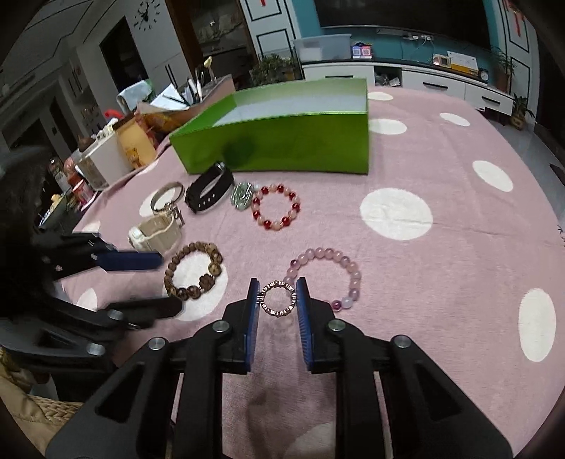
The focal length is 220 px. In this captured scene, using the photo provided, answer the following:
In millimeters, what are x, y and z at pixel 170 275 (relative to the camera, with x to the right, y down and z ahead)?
(-109, 45, 194)

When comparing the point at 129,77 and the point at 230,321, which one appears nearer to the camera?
the point at 230,321

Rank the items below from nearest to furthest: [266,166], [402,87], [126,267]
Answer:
[126,267], [266,166], [402,87]

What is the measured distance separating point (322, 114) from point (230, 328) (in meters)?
0.198

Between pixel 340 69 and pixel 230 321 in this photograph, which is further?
pixel 340 69

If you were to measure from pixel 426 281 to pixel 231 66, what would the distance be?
3.868m

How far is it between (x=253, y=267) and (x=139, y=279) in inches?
5.43

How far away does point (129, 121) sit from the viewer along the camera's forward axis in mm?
361

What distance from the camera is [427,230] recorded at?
0.528 feet

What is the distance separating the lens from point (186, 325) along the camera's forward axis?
0.513 ft

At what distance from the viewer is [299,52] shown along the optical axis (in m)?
1.367

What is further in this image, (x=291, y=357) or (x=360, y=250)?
(x=360, y=250)

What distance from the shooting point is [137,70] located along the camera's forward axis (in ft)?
8.541

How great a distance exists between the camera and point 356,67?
4.311 feet

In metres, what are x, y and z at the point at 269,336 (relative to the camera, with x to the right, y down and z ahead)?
(-0.007, 0.074, 0.139)

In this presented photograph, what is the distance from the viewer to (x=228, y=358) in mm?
66

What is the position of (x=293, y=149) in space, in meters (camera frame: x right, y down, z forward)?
(0.016, -0.091, 0.234)

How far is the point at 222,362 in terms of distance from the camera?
64 millimetres

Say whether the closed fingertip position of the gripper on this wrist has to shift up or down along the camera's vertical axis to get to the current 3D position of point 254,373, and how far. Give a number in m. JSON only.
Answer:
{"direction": "down", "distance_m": 0.060}

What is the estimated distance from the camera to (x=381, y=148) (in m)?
0.257

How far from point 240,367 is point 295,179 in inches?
8.55

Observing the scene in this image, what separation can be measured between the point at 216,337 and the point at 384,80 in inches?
79.50

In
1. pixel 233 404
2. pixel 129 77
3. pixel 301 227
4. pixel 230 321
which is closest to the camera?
pixel 230 321

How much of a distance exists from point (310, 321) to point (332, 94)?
1.270 ft

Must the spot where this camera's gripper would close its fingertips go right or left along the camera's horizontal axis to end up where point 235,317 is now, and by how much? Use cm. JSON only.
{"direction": "left", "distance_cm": 2.0}

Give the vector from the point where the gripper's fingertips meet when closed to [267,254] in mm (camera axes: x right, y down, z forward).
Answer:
(-11, -15, 58)

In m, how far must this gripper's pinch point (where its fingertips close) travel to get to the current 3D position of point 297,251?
0.058
